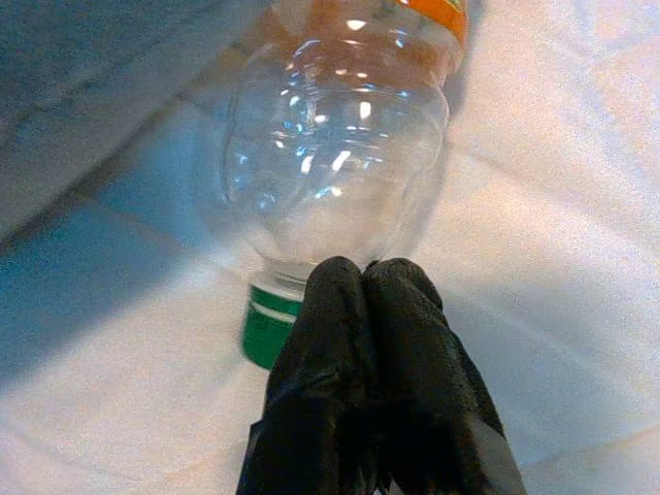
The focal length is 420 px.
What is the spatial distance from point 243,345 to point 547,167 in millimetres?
99

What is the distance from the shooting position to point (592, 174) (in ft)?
0.378

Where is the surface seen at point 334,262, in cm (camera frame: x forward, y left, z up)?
(9.5, -0.1, -0.4)

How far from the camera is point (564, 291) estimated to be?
110 mm

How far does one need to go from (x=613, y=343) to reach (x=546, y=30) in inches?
3.60

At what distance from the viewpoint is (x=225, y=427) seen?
11.5 centimetres

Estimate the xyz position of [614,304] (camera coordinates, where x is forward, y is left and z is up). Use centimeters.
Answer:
(10.7, -7.3, -1.6)

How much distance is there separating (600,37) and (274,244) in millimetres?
113

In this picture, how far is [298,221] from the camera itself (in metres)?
0.113

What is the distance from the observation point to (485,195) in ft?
0.385

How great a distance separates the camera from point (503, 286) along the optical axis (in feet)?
0.369

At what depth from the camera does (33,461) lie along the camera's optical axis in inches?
4.89

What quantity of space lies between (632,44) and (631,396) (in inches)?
3.84

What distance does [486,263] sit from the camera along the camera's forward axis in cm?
11.4

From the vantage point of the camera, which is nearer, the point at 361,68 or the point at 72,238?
the point at 361,68

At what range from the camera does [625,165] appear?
0.114 metres

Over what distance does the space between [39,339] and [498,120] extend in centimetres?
15.5

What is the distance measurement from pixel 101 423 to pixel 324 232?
8.7 cm

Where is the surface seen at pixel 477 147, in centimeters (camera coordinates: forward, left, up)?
(11.9, -4.2, 2.7)

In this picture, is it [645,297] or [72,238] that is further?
[72,238]
